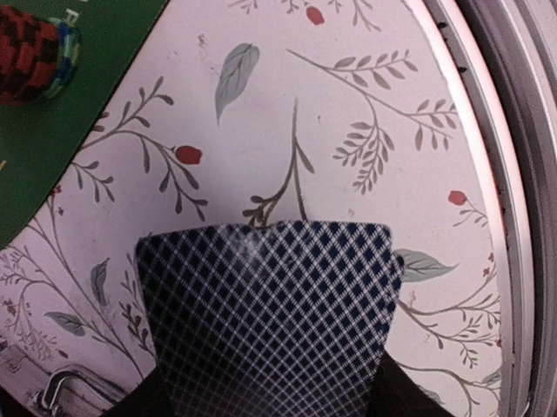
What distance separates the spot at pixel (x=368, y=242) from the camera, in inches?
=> Somewhere near 2.5 in.
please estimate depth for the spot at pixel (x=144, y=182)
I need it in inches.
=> About 4.3 in.
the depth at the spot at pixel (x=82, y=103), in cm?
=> Estimated at 10.3 cm.
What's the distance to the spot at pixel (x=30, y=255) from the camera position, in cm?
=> Close to 12.1 cm.
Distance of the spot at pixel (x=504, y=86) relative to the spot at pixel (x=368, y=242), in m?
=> About 0.120 m, straight-line.
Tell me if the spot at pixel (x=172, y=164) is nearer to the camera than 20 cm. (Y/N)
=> Y.
